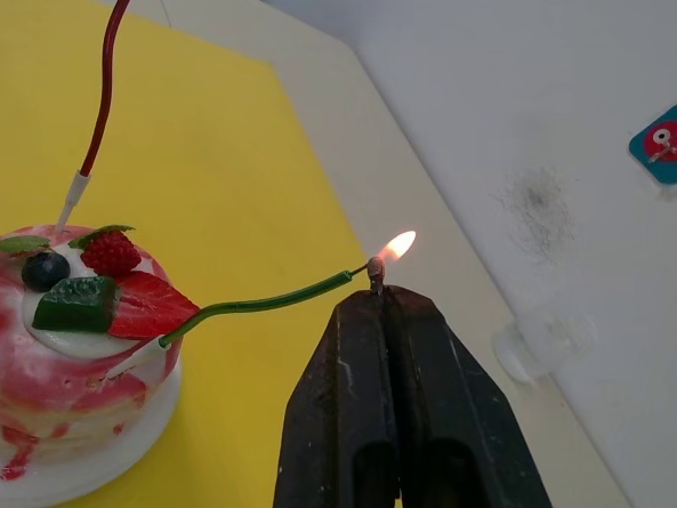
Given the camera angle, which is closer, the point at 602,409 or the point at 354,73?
the point at 602,409

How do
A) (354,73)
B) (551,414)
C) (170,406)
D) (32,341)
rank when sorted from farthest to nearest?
(354,73) > (551,414) > (170,406) > (32,341)

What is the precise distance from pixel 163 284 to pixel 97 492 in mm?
100

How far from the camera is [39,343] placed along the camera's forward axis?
5.97 inches

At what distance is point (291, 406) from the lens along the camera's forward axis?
0.066 m

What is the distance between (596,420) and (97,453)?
1.806ft

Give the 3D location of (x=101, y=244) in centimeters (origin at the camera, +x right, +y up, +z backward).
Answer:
(-9.0, 0.3, -16.9)

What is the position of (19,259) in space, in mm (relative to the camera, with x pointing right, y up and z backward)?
(-117, -2, -164)

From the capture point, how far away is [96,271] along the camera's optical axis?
16.8 centimetres

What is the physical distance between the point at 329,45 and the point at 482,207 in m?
0.388

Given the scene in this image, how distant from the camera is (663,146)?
503 mm

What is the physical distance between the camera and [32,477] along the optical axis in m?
0.177

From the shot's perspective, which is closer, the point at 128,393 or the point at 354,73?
the point at 128,393

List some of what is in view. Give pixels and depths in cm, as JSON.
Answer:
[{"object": "match", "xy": [376, 276], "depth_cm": 9.8}]

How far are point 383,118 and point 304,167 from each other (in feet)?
0.978

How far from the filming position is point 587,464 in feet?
1.627

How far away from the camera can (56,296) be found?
14.7 centimetres

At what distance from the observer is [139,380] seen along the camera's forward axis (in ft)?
0.555
